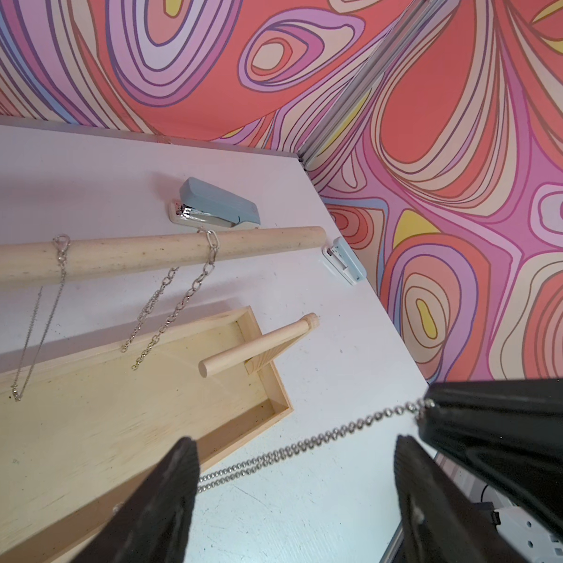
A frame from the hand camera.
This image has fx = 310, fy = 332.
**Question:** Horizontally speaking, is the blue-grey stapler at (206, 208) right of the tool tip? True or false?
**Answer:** False

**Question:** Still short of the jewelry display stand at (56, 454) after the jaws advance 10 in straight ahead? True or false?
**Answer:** False

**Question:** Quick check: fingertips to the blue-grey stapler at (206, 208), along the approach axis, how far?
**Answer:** Estimated 16.5 in.

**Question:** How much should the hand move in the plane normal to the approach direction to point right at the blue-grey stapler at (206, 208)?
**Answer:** You'd move 5.3 in left and 1.7 in down.

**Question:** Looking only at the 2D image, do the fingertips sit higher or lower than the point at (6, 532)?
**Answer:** In the 2D image, the fingertips appear higher than the point at (6, 532).

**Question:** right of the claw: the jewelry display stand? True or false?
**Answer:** False

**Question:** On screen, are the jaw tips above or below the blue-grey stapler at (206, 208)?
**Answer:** In the photo, the jaw tips are below the blue-grey stapler at (206, 208).

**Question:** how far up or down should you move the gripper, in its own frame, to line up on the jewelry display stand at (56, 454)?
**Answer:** You'd move 7.0 in down.

